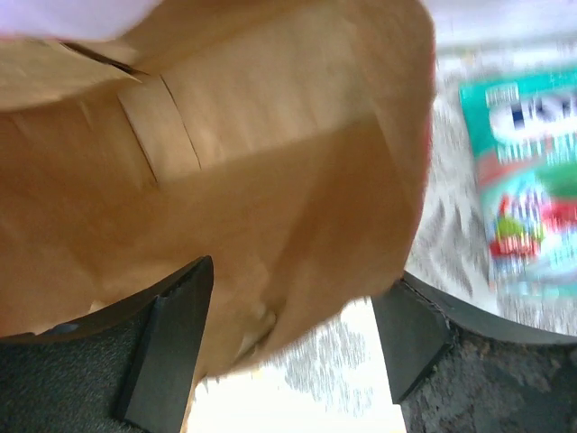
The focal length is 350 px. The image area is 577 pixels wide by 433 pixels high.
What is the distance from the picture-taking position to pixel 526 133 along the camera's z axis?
26.9 centimetres

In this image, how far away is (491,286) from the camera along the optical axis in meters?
0.286

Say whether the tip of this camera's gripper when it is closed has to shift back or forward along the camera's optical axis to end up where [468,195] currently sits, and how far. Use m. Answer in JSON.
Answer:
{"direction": "forward", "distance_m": 0.151}

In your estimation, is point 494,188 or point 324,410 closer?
point 494,188

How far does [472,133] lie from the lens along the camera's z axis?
29.6cm

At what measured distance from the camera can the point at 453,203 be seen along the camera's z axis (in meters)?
0.305

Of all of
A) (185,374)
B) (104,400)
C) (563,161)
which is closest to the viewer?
(104,400)

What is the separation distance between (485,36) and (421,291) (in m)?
0.318

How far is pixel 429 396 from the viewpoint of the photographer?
84 millimetres

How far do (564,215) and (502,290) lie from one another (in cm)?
7.3

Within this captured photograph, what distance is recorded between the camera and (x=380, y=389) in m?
0.311

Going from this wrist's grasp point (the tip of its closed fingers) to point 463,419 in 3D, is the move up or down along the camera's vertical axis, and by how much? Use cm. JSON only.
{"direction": "down", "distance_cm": 2.2}

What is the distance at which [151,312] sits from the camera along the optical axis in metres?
0.088

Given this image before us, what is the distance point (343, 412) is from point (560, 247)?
226 mm

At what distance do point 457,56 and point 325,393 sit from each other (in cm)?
33.5

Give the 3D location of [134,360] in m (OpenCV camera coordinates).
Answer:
(-0.035, 0.031, 0.078)

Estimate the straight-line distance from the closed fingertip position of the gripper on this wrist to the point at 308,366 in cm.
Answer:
22.6

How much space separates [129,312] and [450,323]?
75 millimetres

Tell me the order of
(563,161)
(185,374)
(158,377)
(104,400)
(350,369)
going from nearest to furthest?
(104,400) → (158,377) → (185,374) → (563,161) → (350,369)

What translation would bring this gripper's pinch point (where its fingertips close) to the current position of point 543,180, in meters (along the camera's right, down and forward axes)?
(0.187, -0.048, 0.110)

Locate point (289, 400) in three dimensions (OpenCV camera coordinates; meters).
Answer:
(-0.002, 0.176, 0.343)

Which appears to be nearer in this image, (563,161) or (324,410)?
(563,161)

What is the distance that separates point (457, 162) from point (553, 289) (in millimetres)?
123

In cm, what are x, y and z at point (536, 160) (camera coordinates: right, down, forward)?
(18.5, -4.6, 26.3)

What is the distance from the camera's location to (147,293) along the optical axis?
0.330ft

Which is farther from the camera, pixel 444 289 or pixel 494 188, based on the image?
pixel 444 289

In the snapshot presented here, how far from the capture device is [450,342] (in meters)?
0.073
